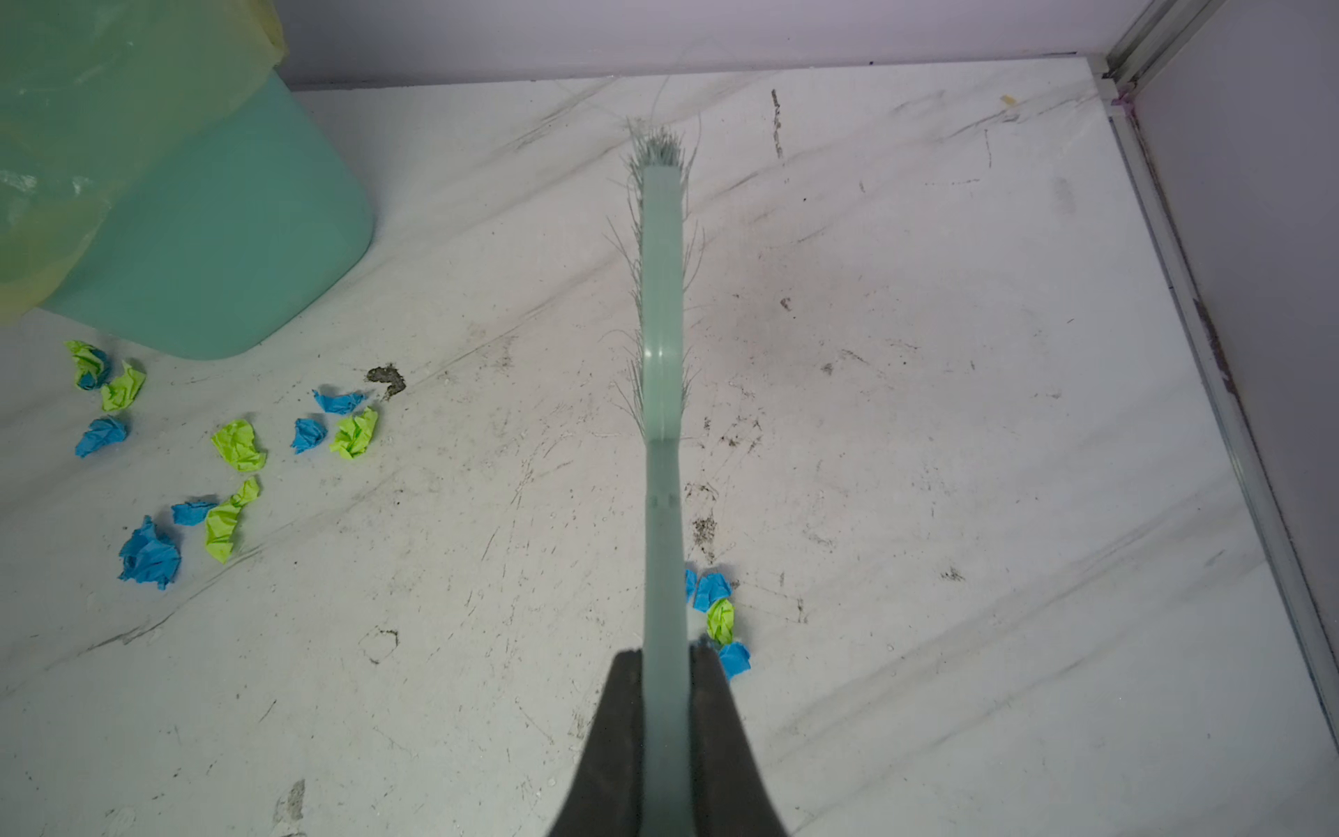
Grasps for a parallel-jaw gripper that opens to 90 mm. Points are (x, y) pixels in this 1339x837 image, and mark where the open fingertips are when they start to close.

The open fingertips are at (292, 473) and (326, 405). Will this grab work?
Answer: Yes

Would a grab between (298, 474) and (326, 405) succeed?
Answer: Yes

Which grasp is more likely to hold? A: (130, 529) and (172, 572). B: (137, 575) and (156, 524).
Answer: A

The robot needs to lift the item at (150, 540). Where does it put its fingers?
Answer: [[139, 601], [164, 500]]

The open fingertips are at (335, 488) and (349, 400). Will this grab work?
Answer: Yes

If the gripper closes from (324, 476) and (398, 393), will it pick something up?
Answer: Yes

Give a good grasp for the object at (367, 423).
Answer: [[338, 483], [379, 389]]

